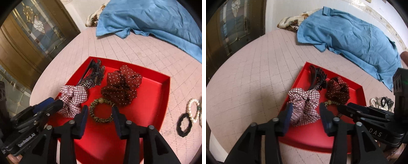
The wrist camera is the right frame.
Is distance camera to the plaid fabric scrunchie at (304, 104) smaller than 9 inches? Write 1 for yes and 0 for no.
Answer: 1
Is distance camera to the point at (338, 64) smaller than 19 inches? Write 1 for yes and 0 for no.
Answer: 1
Is distance camera to the point at (349, 29) smaller than 40 inches? Write 1 for yes and 0 for no.
Answer: 1
Is distance camera to the point at (329, 92) smaller than 5.1 inches? Write 1 for yes and 0 for no.
Answer: 0
Is distance camera to the point at (261, 82) smaller than 4 inches? Write 1 for yes and 0 for no.
Answer: 0
Is distance camera to the point at (360, 38) smaller than 9 inches? Write 1 for yes and 0 for no.
Answer: 0
depth of the point at (339, 127)
Answer in inches. Just the number.
Answer: 2.5
Please determine how far apart the plaid fabric scrunchie at (304, 104) and the point at (329, 92) are. Answer in inches. Just the number.
Answer: 3.5
